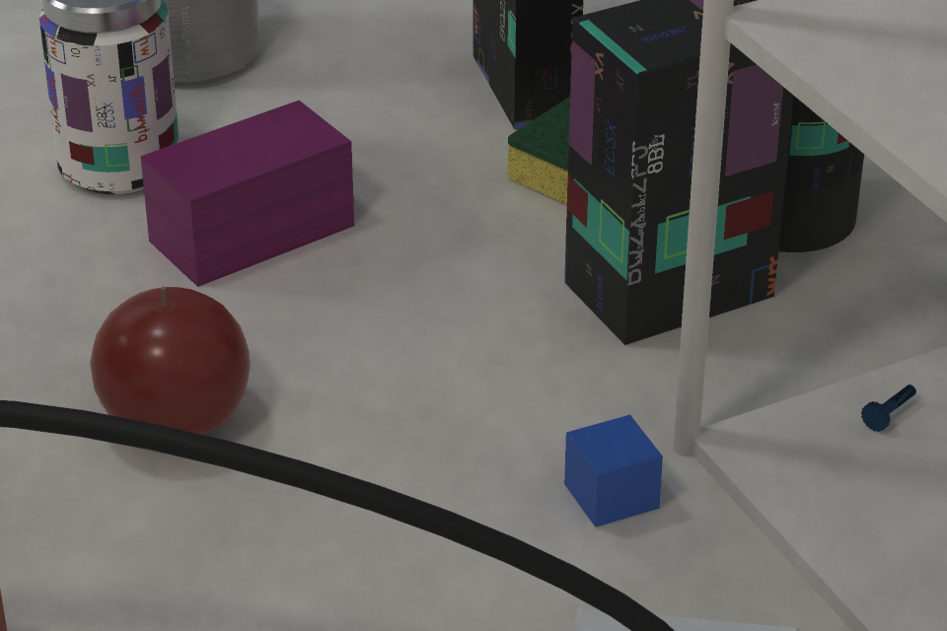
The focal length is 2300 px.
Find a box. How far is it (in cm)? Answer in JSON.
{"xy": [653, 169], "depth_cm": 112.0}
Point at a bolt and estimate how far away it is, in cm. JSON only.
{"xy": [881, 412], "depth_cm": 109.8}
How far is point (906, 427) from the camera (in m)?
1.11
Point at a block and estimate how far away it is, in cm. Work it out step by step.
Position in the image: (248, 191)
Endpoints: (148, 228), (351, 156)
Apparent size = √((351 − 148)² + (228 − 156)²) = 215 px
Physical size ≈ 11.7 cm
Distance = focal length × physical size ÷ apparent size = 2300 × 11.7 ÷ 215 = 125.2 cm
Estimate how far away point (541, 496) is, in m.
1.08
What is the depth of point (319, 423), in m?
1.13
